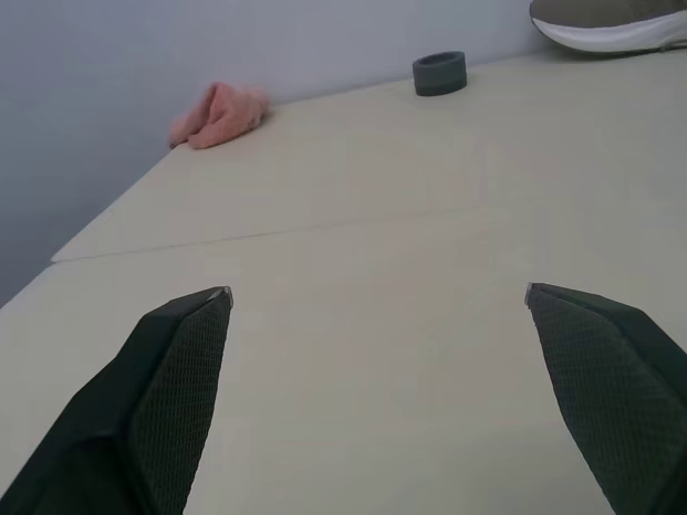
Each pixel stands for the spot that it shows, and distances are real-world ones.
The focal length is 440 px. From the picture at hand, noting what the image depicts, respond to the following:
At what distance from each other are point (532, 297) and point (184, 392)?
77 millimetres

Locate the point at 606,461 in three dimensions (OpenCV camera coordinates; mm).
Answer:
(44, 34, 72)

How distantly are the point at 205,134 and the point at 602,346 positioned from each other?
571 mm

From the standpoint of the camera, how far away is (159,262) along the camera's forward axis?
0.342m

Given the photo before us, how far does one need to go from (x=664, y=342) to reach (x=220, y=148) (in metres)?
0.554

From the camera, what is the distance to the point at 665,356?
64 mm

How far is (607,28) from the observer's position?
453mm

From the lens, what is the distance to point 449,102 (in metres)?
0.490

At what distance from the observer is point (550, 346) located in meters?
0.092

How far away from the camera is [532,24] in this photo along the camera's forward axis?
1.789ft

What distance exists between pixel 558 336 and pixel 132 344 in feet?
0.265

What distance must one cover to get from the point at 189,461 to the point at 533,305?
0.258 ft

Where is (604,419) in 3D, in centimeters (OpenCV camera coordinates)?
(4.4, 2.8, 7.3)

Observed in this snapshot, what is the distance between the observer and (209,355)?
0.285 ft

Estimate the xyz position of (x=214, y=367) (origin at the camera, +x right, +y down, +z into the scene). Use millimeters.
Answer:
(-27, 23, 90)

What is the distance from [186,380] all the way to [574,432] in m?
0.072

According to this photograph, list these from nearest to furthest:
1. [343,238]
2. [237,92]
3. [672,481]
[672,481], [343,238], [237,92]

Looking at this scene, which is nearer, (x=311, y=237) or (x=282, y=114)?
(x=311, y=237)

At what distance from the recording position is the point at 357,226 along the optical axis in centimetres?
31.2

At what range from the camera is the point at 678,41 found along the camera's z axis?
435mm

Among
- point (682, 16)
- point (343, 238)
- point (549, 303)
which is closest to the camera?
point (549, 303)

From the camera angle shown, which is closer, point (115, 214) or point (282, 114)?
point (115, 214)

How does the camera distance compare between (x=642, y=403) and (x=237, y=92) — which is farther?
(x=237, y=92)
